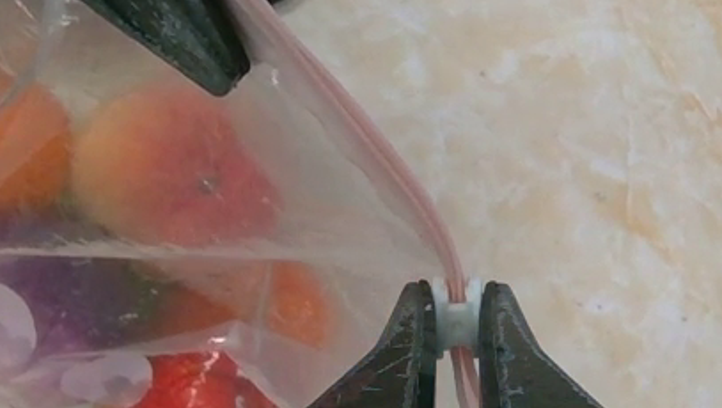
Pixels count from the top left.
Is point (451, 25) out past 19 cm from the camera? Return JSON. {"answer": true}
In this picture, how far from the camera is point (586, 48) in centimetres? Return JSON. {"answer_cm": 46.7}
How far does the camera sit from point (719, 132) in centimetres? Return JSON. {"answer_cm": 46.5}
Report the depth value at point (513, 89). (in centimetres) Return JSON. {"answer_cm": 45.2}
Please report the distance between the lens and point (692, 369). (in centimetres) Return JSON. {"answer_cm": 42.0}
